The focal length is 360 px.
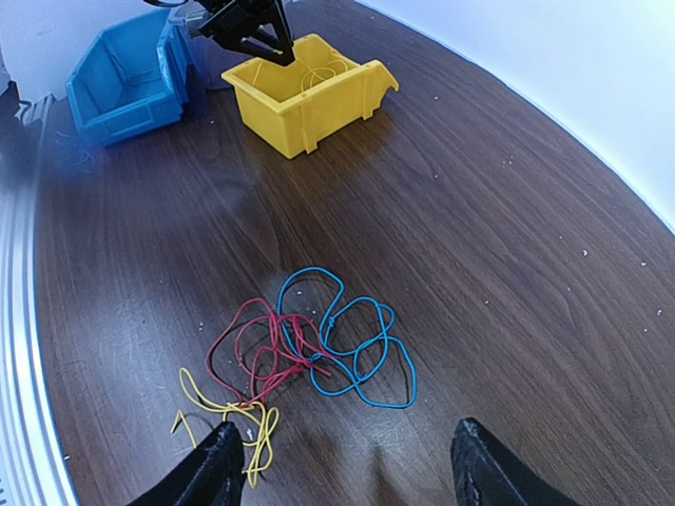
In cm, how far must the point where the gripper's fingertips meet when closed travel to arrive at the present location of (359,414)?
17.0

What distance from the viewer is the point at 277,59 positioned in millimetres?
327

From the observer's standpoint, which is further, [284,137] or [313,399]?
[284,137]

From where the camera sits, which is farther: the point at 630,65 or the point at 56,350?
the point at 630,65

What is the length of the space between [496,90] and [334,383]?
0.464 metres

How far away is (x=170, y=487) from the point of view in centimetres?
5.7

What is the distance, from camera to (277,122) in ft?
1.121

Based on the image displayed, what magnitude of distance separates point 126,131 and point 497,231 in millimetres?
474

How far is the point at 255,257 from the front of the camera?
0.322m

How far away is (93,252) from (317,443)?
0.307 meters

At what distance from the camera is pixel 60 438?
224 millimetres

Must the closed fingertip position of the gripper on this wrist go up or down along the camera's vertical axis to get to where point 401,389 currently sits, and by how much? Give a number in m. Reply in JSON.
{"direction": "down", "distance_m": 0.051}

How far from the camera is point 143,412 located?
24.5 centimetres

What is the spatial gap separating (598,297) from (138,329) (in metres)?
0.437

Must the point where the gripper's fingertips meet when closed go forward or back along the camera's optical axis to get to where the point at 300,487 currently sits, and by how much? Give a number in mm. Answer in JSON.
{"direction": "forward", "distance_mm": 126}

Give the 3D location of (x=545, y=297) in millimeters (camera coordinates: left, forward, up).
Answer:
(-187, 292, -43)

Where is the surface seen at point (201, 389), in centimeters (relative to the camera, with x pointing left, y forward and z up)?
(11.3, 25.8, -11.1)

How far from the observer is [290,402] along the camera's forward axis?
253mm

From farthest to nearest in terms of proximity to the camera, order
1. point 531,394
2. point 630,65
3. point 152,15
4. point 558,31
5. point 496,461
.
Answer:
point 152,15 → point 558,31 → point 630,65 → point 531,394 → point 496,461

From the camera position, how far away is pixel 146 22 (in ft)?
1.492

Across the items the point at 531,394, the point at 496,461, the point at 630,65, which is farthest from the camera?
the point at 630,65

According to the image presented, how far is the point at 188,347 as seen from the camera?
277 millimetres

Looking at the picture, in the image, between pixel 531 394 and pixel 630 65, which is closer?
pixel 531 394

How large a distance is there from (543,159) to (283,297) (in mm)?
347

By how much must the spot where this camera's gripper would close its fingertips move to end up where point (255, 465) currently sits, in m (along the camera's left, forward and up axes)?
(0.066, 0.134, -0.103)

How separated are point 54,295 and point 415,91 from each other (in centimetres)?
52.1

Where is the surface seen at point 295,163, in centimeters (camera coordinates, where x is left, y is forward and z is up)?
(5.2, 38.5, 9.6)
